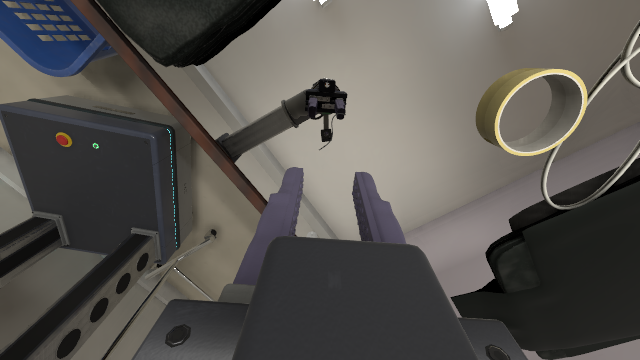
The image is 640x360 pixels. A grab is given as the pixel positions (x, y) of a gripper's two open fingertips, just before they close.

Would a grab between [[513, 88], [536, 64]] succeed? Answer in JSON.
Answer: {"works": false, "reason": "finger_hits_object"}

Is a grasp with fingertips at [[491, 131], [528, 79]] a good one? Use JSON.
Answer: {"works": false, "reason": "too_narrow"}

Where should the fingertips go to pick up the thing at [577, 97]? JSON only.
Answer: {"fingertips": [[544, 89], [562, 57]]}

